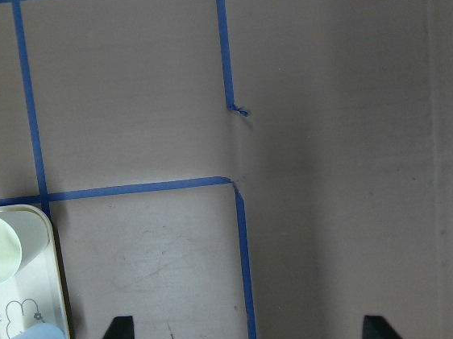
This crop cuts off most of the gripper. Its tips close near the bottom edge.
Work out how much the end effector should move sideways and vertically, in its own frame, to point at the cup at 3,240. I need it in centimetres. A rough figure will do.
left by 29, down by 4
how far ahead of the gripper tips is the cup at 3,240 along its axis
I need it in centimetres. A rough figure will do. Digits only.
30
